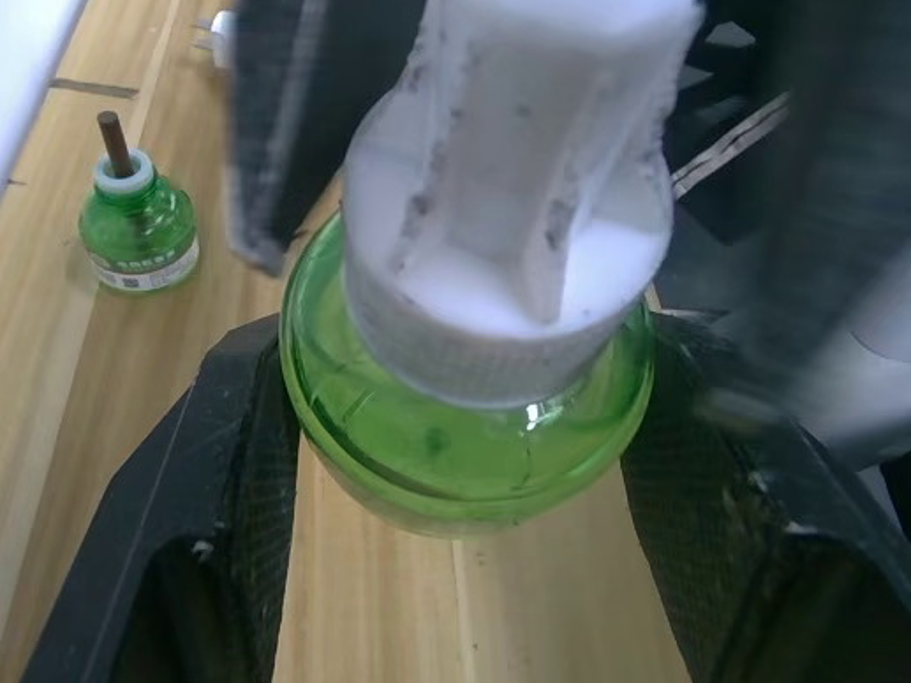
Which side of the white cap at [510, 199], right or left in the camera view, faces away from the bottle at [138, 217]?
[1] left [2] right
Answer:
[2]
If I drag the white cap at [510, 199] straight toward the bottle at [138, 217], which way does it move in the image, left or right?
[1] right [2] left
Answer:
[2]
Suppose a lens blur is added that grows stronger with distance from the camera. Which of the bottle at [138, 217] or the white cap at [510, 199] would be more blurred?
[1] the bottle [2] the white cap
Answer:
[1]
